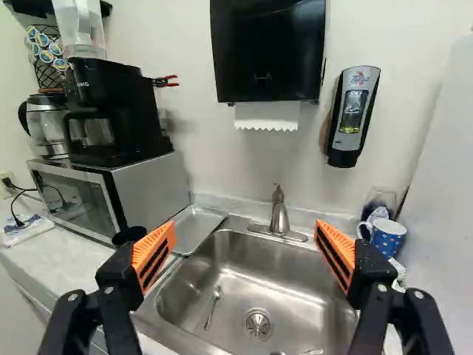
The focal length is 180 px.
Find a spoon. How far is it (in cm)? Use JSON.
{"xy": [213, 307], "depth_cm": 66.7}
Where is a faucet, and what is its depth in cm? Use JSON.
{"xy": [279, 214], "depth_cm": 70.1}
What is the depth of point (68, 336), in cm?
8.0
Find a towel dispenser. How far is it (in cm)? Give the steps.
Pixel: (267, 52)
Endpoints: (213, 53), (323, 53)
Size in the image = 323 - 213 = 110 px
Actual size ~ 28.6 cm
Distance = focal length * actual size / size in the image = 180 * 28.6 / 110 = 46.8 cm
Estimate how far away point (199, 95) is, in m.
0.760
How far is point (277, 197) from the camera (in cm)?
68.1
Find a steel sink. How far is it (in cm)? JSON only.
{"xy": [247, 285], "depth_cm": 73.5}
